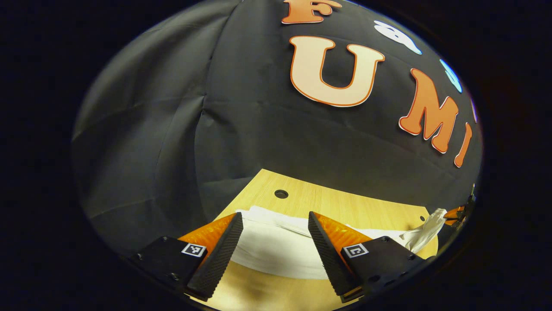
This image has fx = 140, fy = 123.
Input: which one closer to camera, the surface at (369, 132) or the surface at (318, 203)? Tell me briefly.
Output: the surface at (369, 132)
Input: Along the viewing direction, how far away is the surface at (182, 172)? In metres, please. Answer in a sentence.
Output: That's 0.462 m.
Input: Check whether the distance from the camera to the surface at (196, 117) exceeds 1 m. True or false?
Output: false
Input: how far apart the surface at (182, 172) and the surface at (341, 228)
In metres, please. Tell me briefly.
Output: Close to 0.567 m.
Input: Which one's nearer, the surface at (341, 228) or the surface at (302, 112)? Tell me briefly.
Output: the surface at (341, 228)
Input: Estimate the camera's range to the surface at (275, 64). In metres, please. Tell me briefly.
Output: Depth: 0.419 m.
